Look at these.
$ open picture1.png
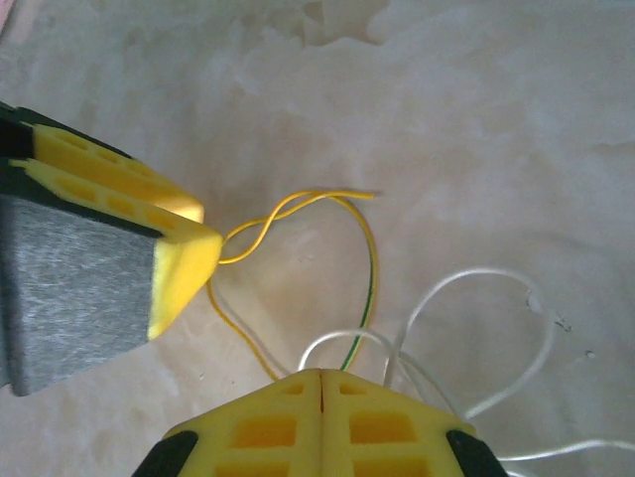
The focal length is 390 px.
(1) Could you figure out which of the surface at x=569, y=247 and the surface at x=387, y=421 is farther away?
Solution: surface at x=569, y=247
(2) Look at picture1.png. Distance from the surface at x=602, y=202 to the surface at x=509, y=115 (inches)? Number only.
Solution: 1.4
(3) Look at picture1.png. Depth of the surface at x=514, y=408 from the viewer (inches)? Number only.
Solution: 4.0
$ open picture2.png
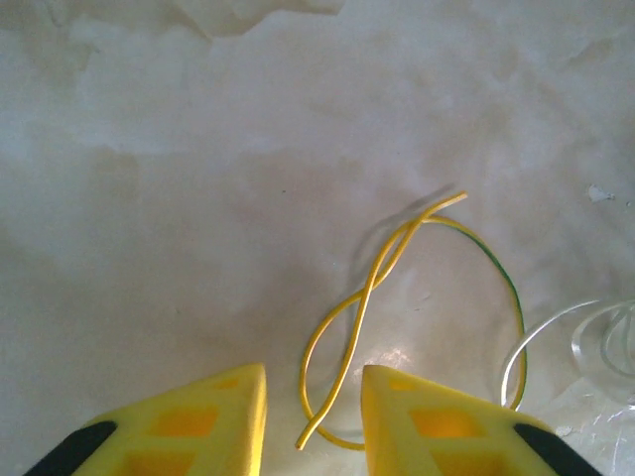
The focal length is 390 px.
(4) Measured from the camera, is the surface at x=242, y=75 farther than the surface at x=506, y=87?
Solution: no
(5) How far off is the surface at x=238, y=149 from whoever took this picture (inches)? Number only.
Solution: 3.8
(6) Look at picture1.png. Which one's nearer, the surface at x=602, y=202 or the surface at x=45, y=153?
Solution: surface at x=602, y=202
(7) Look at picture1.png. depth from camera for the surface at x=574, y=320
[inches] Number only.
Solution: 3.8
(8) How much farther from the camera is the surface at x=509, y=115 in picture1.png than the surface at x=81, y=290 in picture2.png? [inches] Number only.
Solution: 1.1
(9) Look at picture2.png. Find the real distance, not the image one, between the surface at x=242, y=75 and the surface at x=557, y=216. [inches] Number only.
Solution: 4.2
